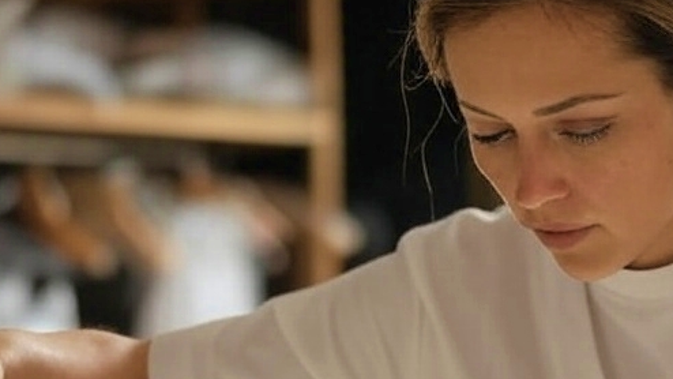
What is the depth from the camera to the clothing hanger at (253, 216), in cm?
392.6
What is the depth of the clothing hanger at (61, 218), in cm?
363.7
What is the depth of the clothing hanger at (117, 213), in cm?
372.1
